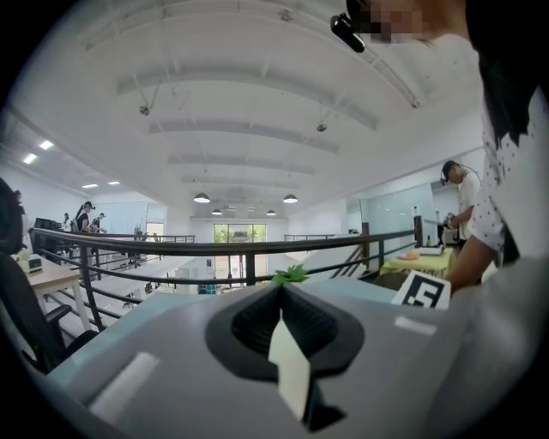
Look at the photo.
**The surface at x=347, y=189 closer than the surface at x=306, y=139?**
nope

**From the camera's point of view, is the surface at x=369, y=113 or the surface at x=364, y=215 farther away? Answer in a sentence.**
The surface at x=364, y=215 is more distant.

**distance camera the surface at x=196, y=199
In m, please. Tell me briefly.**
Maybe 3.67 metres.

